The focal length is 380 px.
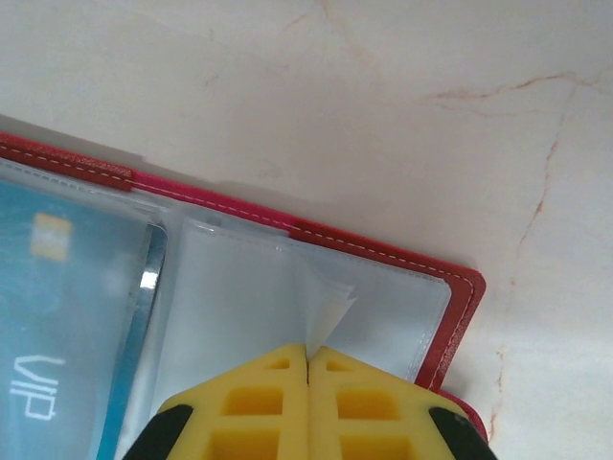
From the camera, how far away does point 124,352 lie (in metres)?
0.107

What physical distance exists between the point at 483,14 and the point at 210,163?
0.078m

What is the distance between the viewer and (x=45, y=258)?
0.324ft

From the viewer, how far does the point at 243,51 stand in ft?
0.303

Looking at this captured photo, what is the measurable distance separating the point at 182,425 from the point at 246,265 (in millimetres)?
50

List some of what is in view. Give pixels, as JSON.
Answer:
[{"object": "clear sleeve", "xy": [325, 309]}]

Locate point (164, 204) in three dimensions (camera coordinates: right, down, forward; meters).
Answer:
(-0.037, -0.007, 0.099)

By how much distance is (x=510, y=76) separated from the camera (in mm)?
97

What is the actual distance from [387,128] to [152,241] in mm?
69

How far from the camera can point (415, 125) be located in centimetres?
9.9

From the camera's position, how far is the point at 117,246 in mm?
100

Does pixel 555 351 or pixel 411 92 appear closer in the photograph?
pixel 411 92

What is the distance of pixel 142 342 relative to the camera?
10.7cm

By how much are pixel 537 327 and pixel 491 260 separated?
0.095ft

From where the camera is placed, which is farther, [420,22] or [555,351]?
[555,351]

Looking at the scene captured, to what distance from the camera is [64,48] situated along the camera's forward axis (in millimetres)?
90

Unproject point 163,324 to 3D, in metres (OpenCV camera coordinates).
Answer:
(-0.040, 0.027, 0.107)
